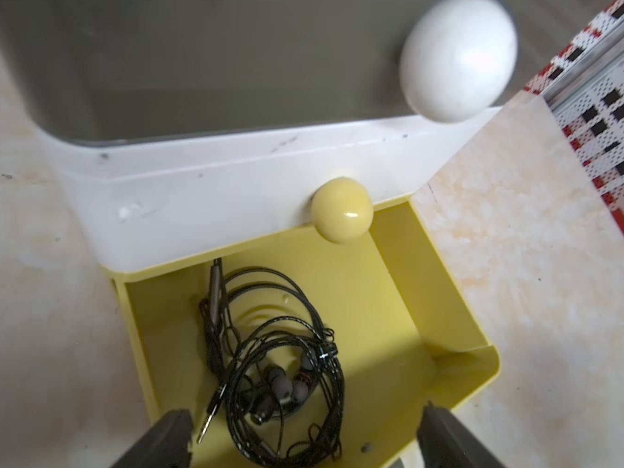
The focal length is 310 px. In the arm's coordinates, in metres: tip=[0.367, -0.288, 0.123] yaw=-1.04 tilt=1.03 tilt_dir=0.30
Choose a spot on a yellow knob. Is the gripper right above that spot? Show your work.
Yellow knob: pixel (342, 202)
Where the gripper would land: (241, 430)
Error right in the image: about 0.016 m
Error up in the image: about 0.078 m
Image right, in the arm's axes = (cos(yaw), sin(yaw)) = (cos(-1.04), sin(-1.04)) = (0.506, -0.862)
Image up, in the arm's axes = (-sin(yaw), cos(yaw)) = (0.862, 0.506)
Move = error right * image right + error up * image up = 0.016 * (0.506, -0.862) + 0.078 * (0.862, 0.506) = (0.075, 0.026) m
Goal = tip + move = (0.367, -0.288) + (0.075, 0.026) = (0.442, -0.262) m
Length of the move = sqrt(0.075^2 + 0.026^2) = 0.079 m
Lined up (within 0.02 m)? 0.079 >= 0.02, so no
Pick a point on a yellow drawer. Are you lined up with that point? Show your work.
Yellow drawer: pixel (417, 352)
Where the gripper would land: (241, 430)
Error right in the image: about 0.136 m
Error up in the image: about 0.051 m
Image right, in the arm's axes = (cos(yaw), sin(yaw)) = (cos(-1.04), sin(-1.04)) = (0.506, -0.862)
Image up, in the arm's axes = (-sin(yaw), cos(yaw)) = (0.862, 0.506)
Move = error right * image right + error up * image up = 0.136 * (0.506, -0.862) + 0.051 * (0.862, 0.506) = (0.113, -0.091) m
Goal = tip + move = (0.367, -0.288) + (0.113, -0.091) = (0.480, -0.379) m
Length of the move = sqrt(0.113^2 + (-0.091)^2) = 0.145 m
Lined up (within 0.02 m)? 0.145 >= 0.02, so no
